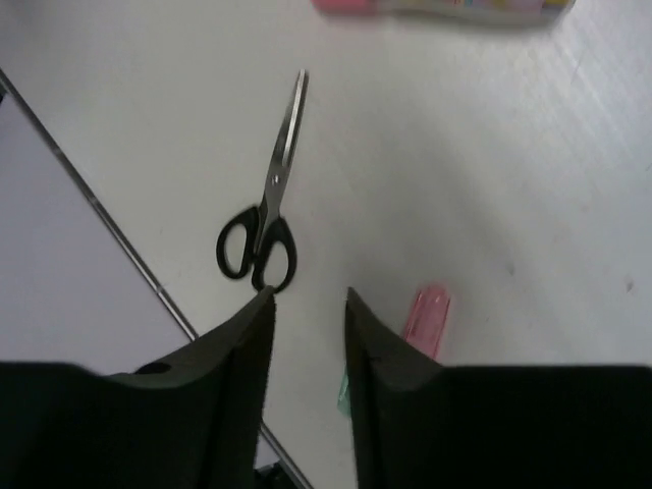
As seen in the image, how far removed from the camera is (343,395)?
310 millimetres

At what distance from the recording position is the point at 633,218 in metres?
0.21

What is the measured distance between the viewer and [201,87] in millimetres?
277

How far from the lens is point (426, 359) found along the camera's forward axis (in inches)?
3.30

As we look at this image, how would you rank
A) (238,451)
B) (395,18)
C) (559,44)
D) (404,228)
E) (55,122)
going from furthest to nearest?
(55,122) → (404,228) → (395,18) → (559,44) → (238,451)

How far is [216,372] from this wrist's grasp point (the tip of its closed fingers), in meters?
0.08

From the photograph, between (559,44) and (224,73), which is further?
(224,73)

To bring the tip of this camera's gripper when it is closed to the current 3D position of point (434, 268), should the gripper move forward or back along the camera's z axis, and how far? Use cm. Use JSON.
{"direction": "forward", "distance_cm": 10.9}

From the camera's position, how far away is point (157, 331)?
14.45 inches

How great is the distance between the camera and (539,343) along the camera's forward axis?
24.9 centimetres

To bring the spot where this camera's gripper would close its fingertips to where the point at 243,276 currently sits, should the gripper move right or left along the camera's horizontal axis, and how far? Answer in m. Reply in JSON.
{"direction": "left", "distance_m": 0.058}

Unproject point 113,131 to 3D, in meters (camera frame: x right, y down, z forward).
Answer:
(-0.170, -0.095, 0.317)

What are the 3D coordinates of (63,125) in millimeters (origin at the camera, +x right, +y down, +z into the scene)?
(-222, -106, 334)

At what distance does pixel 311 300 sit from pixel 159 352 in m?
0.17

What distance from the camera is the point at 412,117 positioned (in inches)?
9.25

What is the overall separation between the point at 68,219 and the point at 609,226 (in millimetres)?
420

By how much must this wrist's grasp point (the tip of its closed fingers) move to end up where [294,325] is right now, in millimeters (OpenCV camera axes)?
(-18, 42, 162)

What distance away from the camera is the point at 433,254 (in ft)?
0.84

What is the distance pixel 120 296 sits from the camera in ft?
1.22

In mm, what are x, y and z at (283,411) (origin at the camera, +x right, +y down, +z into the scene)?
(-37, 138, 343)

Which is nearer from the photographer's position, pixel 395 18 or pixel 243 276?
pixel 395 18

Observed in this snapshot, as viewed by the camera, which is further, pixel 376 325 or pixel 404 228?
pixel 404 228

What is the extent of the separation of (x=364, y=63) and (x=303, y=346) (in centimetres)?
20.7

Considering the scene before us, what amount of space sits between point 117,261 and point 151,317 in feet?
0.19

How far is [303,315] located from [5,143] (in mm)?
319

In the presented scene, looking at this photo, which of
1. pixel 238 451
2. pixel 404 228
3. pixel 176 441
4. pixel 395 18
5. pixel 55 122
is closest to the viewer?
pixel 176 441

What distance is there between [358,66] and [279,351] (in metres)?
0.22
